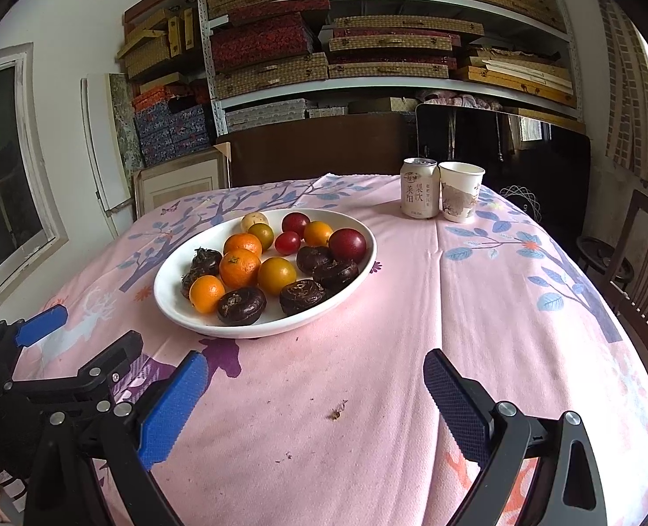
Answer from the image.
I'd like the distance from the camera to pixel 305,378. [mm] 194 mm
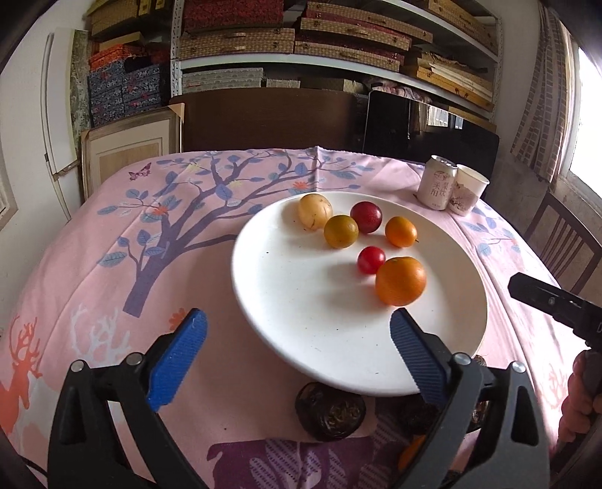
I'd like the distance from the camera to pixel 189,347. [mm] 90 mm
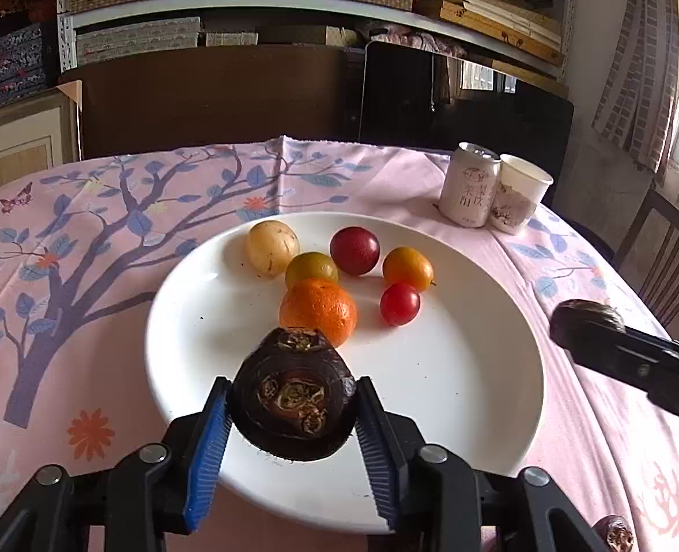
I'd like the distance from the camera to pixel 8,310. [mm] 200 mm
